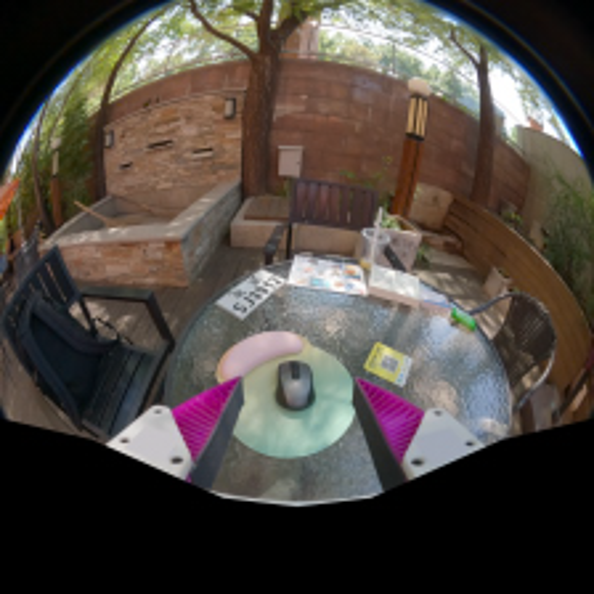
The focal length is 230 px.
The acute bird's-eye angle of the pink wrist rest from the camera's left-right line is 33 deg.
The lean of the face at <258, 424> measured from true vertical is 88 deg.
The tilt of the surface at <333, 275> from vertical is 88 deg.
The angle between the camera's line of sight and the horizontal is 38 deg.
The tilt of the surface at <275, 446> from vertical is 90 deg.
